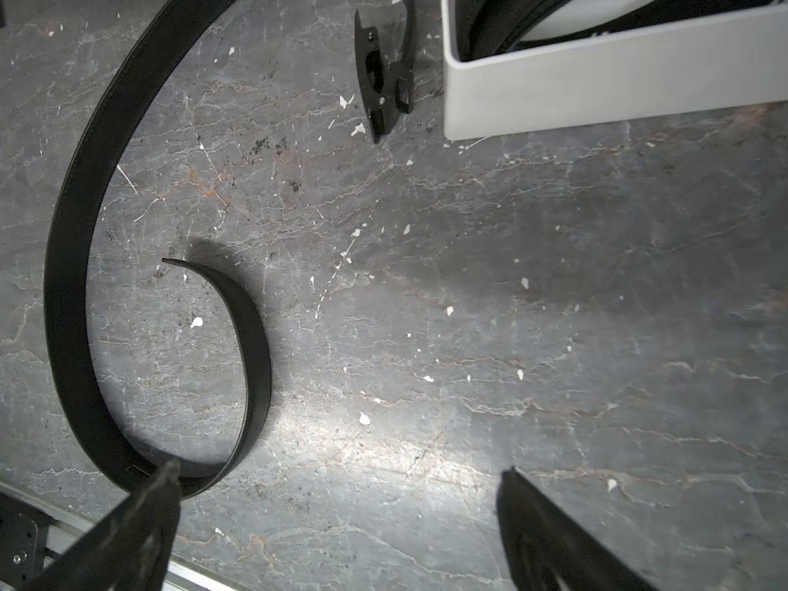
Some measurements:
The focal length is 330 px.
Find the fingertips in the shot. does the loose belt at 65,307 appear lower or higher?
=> higher
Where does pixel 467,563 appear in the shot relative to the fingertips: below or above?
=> below
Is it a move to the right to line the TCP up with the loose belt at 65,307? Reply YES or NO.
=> NO
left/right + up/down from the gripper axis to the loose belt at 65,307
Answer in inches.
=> left by 10.4 inches / down by 2.3 inches
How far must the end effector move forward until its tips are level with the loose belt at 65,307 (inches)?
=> 8.2 inches
